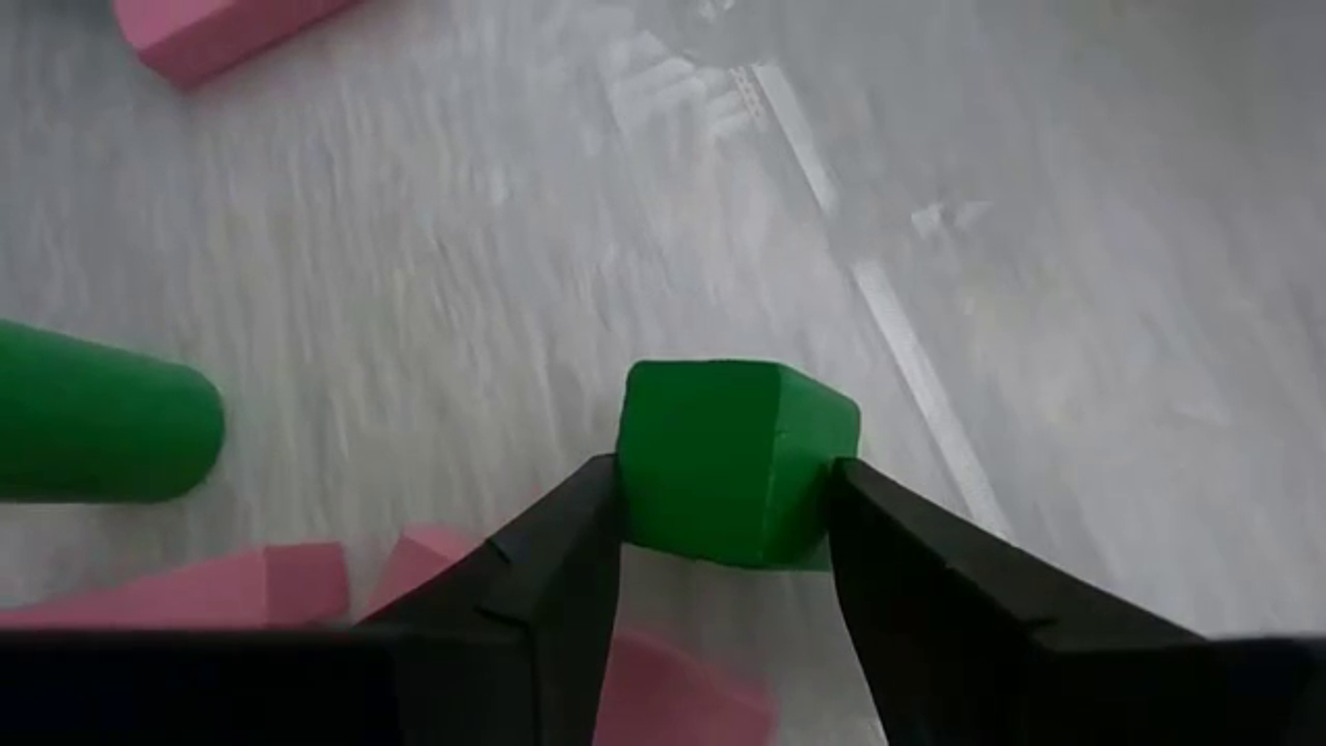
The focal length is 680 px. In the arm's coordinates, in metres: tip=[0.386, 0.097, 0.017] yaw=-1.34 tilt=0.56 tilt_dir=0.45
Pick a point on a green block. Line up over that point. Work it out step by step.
Green block: at (736, 456)
Spot straight below the gripper: (727, 489)
Offset right in the image: about 0.002 m
Offset up in the image: about 0.005 m
Image right, in the arm's axes = (cos(yaw), sin(yaw)) = (cos(-1.34), sin(-1.34)) = (0.229, -0.973)
Image up, in the arm's axes = (-sin(yaw), cos(yaw)) = (0.973, 0.229)
Move = offset right * image right + offset up * image up = 0.002 * (0.229, -0.973) + 0.005 * (0.973, 0.229) = (0.005, -0.001) m
New position = tip + move = (0.386, 0.097) + (0.005, -0.001) = (0.391, 0.096) m
Distance to move = sqrt(0.005^2 + (-0.001)^2) = 0.005 m
Lined up before the move (within 0.02 m)? 0.005 < 0.02, so yes
